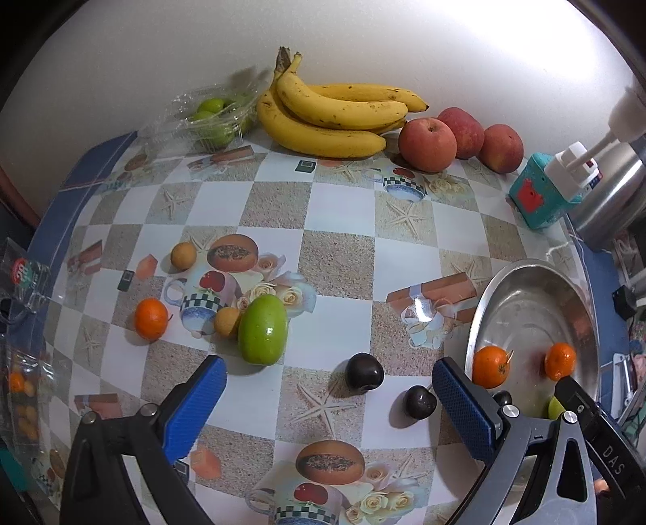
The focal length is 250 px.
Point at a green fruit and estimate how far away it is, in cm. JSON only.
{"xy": [263, 323], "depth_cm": 16.5}
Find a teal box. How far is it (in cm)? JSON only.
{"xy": [528, 186], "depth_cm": 22.7}
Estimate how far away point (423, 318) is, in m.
0.200
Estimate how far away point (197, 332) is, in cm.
19.2
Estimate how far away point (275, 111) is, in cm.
24.4
